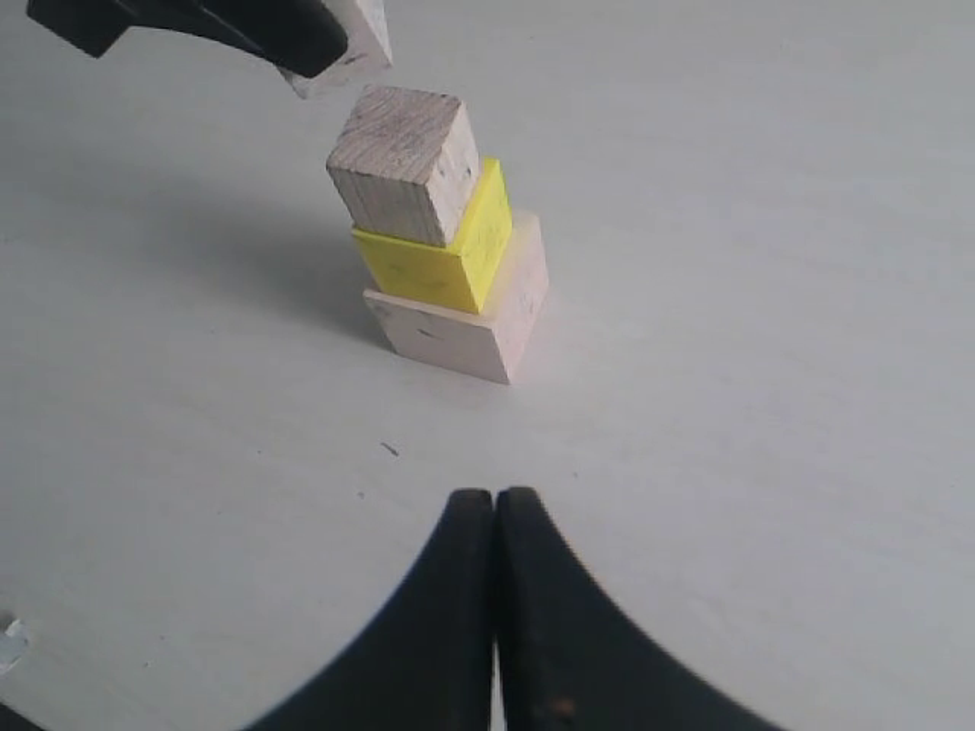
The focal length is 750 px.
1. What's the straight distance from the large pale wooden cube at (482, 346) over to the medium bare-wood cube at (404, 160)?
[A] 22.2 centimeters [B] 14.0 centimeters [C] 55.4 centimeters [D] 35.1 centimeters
B
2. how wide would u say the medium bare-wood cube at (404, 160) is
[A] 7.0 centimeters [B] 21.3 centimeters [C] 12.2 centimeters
A
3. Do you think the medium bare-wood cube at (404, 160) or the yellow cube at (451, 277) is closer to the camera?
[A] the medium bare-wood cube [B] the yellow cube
A
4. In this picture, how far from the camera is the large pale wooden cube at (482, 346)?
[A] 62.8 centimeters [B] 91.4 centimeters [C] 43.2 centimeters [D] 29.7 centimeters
C
